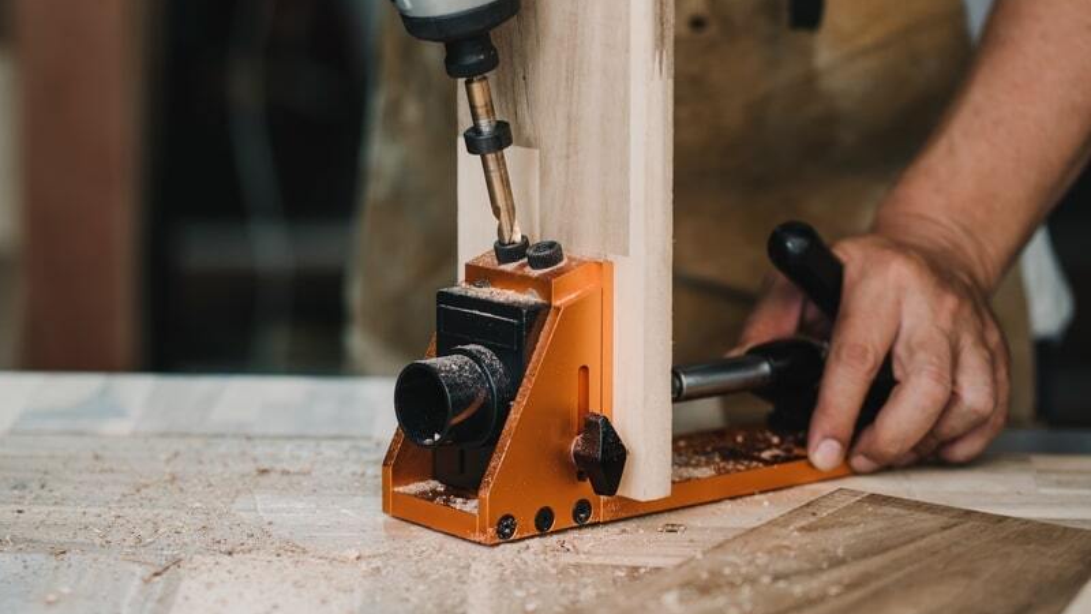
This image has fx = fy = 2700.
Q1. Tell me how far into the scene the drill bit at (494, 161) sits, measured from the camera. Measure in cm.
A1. The depth is 119.8 cm.

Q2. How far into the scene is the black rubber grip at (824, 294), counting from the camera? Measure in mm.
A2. I'd say 1292 mm.

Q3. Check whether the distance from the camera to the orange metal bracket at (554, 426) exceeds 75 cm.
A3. Yes

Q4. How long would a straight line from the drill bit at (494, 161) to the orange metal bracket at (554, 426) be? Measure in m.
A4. About 0.120 m apart.

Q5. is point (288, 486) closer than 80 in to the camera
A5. Yes

